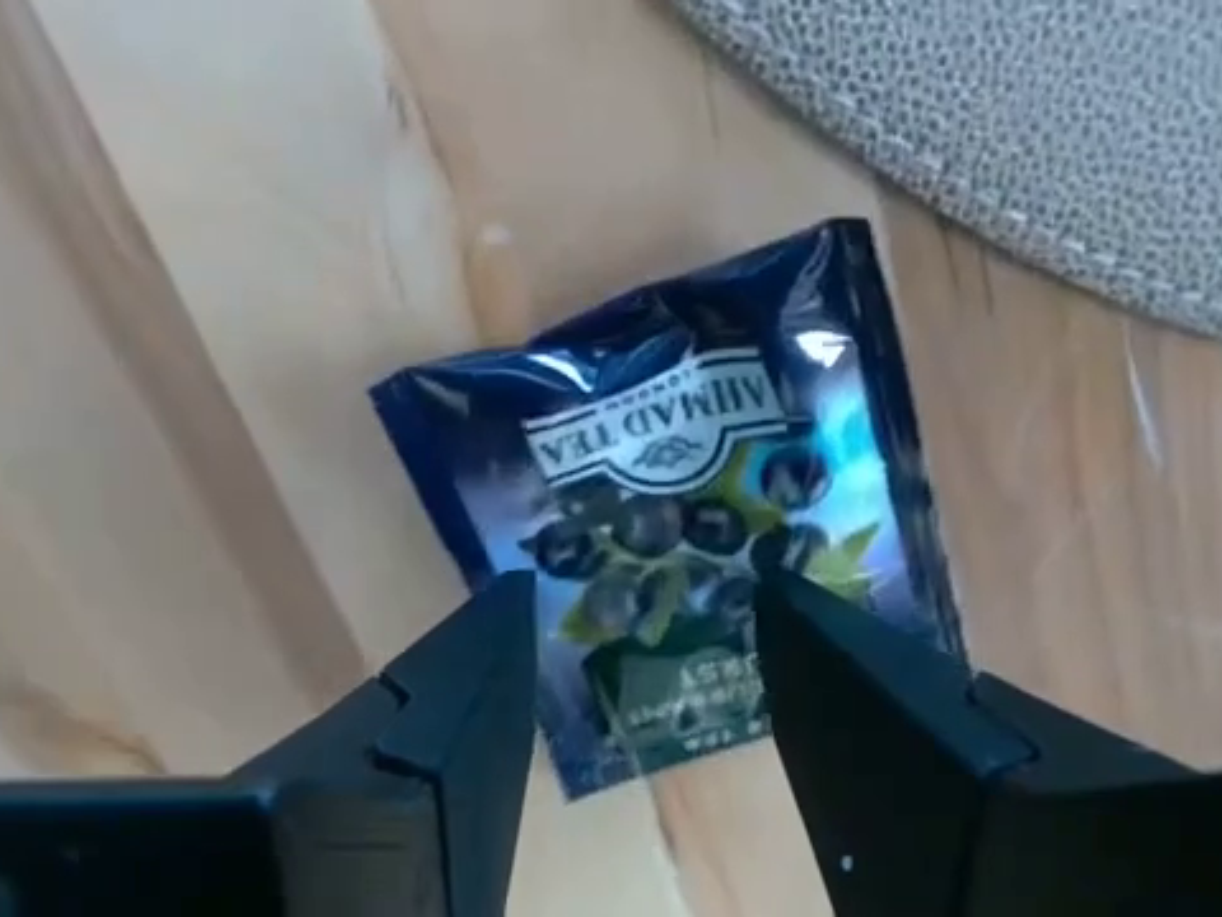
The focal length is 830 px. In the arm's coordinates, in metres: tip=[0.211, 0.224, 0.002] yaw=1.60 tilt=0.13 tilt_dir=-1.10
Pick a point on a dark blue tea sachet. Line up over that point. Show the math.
Dark blue tea sachet: at (670, 574)
Where the gripper would land: (662, 593)
Offset right in the image ≈ 0.000 m
Offset up in the image ≈ 0.003 m
Image right, in the arm's axes = (cos(yaw), sin(yaw)) = (cos(1.60), sin(1.60)) = (-0.029, 1.000)
Image up, in the arm's axes = (-sin(yaw), cos(yaw)) = (-1.000, -0.029)
Move = offset right × image right + offset up × image up = 0.000 × (-0.029, 1.000) + 0.003 × (-1.000, -0.029) = (-0.003, 0.000) m
New position = tip + move = (0.211, 0.224) + (-0.003, 0.000) = (0.208, 0.224) m
Length of the move = √((-0.003)² + 0.000²) = 0.003 m
Lined up to begin with (within 0.02 m)? 0.003 < 0.02, so yes
